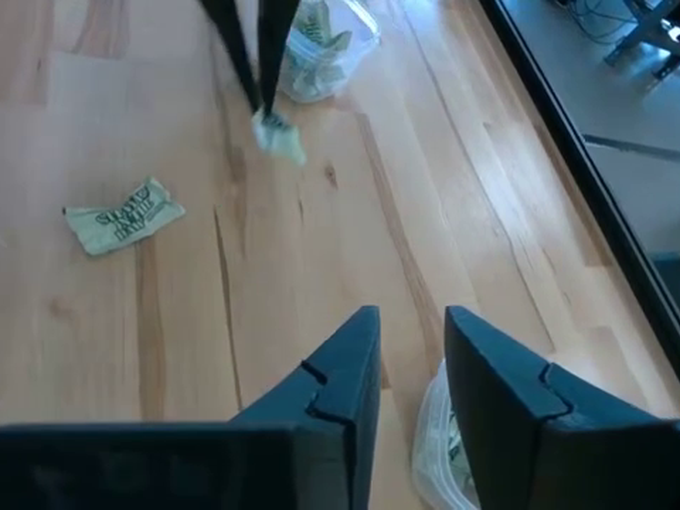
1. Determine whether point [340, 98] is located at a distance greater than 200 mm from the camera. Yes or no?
yes
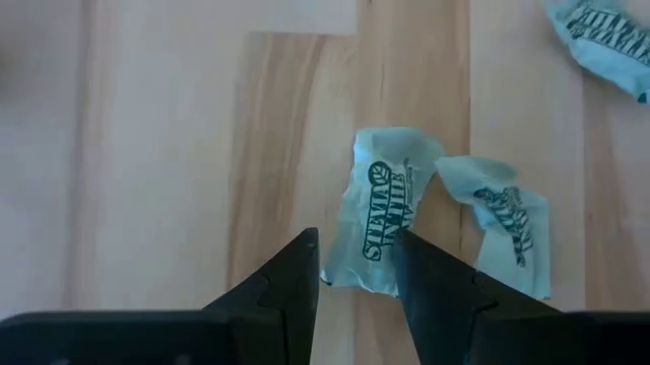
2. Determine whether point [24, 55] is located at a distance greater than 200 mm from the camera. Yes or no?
no
